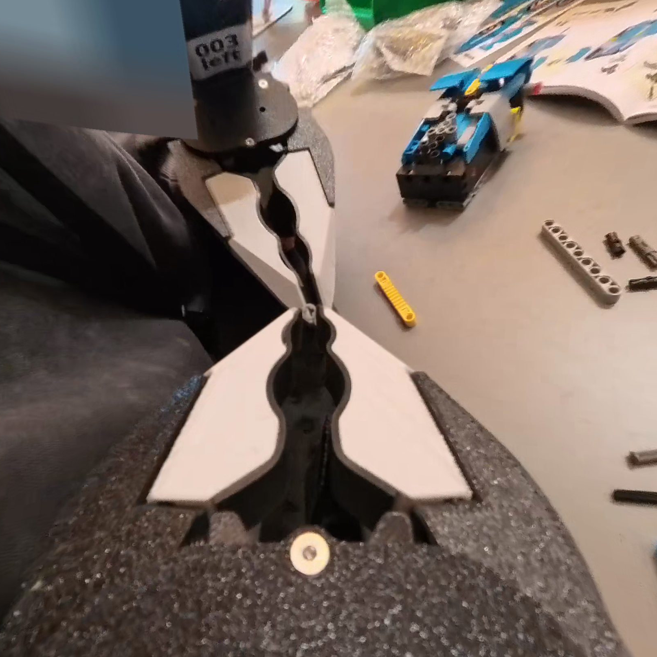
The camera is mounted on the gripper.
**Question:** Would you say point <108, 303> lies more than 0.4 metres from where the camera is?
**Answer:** No.

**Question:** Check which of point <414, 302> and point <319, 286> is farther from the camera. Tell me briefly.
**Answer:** Of point <414, 302> and point <319, 286>, the camera is farther from point <414, 302>.

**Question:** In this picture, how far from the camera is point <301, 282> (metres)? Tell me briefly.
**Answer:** The estimated depth of point <301, 282> from the camera is 0.175 metres.

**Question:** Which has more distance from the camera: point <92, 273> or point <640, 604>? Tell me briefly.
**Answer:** Of the pair point <640, 604> and point <92, 273>, the one farther out is point <92, 273>.

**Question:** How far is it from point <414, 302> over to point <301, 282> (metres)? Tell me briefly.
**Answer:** Measured in 3D, the distance from point <414, 302> to point <301, 282> is 0.104 metres.

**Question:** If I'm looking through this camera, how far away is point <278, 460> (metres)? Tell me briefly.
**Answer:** From where the picture was taken, point <278, 460> is about 0.069 metres away.

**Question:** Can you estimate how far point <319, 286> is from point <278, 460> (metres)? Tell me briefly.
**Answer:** The segment joining point <278, 460> and point <319, 286> has a length of 0.119 metres.

